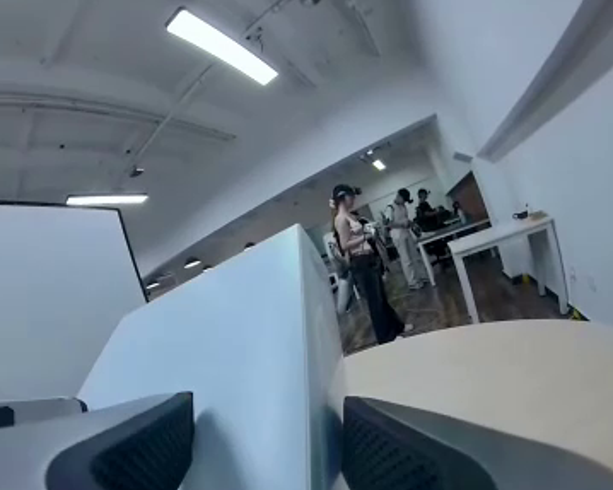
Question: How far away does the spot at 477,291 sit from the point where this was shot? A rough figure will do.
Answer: about 113 in

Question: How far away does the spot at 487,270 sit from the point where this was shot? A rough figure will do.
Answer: about 135 in

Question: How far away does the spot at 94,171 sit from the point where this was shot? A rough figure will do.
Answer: about 126 in

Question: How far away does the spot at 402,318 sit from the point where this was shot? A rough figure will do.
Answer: about 115 in

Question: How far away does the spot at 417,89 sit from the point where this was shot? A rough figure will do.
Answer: about 110 in

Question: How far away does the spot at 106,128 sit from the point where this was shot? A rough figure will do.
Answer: about 102 in

